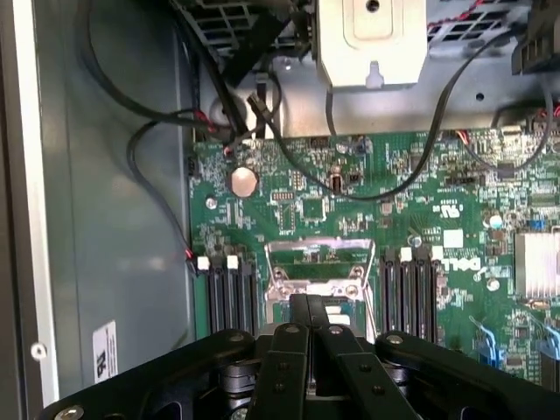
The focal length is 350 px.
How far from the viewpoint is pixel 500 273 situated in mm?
235

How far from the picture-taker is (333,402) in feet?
0.261

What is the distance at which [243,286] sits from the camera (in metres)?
0.247

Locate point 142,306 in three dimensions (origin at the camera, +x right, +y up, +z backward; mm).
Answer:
(-72, -48, -179)

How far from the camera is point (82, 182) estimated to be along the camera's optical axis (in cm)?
13.3

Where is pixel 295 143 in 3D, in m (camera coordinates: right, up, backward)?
(0.011, 0.050, -0.243)

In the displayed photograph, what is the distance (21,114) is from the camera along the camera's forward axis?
9.8cm

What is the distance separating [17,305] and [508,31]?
0.288 m

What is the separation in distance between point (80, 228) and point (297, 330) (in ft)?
0.295

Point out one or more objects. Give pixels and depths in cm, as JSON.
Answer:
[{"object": "socket", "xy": [315, 267], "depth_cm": 24.5}]

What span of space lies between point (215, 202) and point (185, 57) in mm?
107

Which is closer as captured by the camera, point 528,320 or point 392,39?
point 392,39

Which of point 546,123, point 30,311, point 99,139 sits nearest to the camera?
point 30,311

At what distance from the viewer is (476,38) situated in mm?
232

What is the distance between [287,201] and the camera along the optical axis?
0.244 meters

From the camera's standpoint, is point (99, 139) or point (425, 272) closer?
point (99, 139)

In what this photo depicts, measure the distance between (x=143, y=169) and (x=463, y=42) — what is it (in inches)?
9.00

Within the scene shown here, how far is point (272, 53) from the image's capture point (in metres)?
0.240
